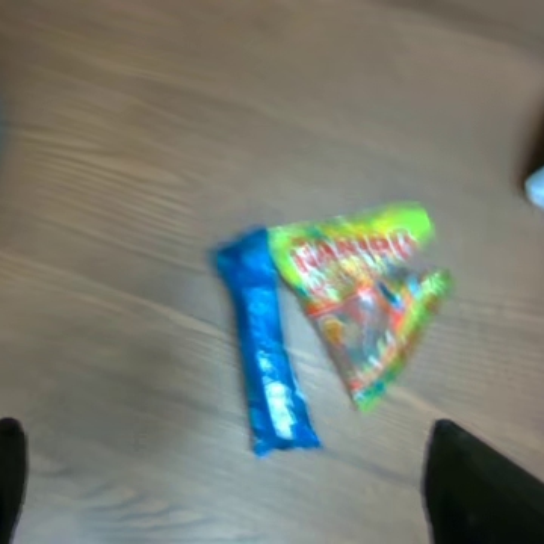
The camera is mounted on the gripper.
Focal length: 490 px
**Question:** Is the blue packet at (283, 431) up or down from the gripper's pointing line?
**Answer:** Down.

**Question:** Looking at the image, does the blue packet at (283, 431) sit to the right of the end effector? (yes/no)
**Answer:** yes

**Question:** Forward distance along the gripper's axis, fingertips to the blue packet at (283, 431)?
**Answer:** 24.0 centimetres.

